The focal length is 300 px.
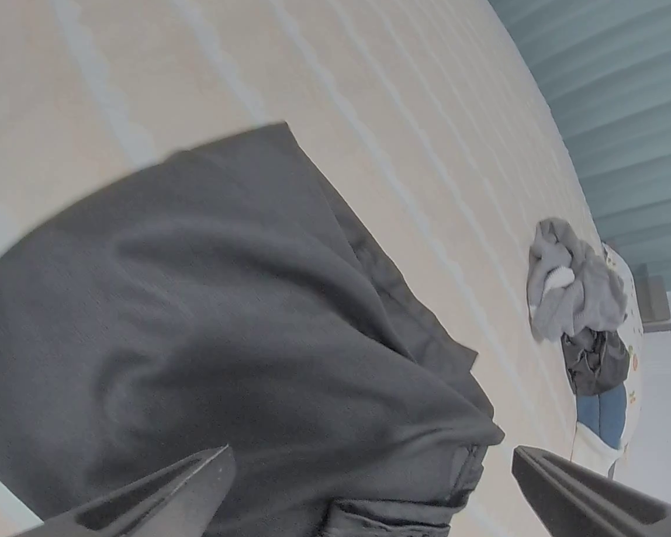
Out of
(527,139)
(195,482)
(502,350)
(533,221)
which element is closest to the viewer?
(195,482)

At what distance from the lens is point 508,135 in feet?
1.49

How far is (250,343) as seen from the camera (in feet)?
0.45

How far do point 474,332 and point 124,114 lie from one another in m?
0.31

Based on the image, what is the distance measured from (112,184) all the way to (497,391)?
0.35 metres

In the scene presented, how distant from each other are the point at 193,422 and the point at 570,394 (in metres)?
0.61

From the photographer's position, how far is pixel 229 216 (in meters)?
0.14

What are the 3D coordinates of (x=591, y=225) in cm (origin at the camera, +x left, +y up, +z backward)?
(-91.9, 18.6, -87.9)

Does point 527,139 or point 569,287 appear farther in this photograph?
point 527,139

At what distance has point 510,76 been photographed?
602 millimetres

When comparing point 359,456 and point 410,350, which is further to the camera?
point 410,350

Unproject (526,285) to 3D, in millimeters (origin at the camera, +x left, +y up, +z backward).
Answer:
(-258, -18, -363)

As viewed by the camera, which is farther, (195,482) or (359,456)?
(359,456)

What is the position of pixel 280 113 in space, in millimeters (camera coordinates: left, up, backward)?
(37, 103, -192)

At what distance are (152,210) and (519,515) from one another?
1.584 feet

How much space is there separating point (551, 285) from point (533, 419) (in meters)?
0.19

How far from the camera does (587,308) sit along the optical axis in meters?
0.32

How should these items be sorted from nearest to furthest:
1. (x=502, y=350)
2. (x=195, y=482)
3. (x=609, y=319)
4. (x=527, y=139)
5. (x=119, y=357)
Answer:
(x=195, y=482) < (x=119, y=357) < (x=502, y=350) < (x=609, y=319) < (x=527, y=139)

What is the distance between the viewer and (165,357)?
4.48 inches

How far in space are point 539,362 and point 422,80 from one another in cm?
39.5

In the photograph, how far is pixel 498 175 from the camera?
38.0 centimetres

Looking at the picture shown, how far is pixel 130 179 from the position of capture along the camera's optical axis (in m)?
0.12

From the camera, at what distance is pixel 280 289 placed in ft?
0.49
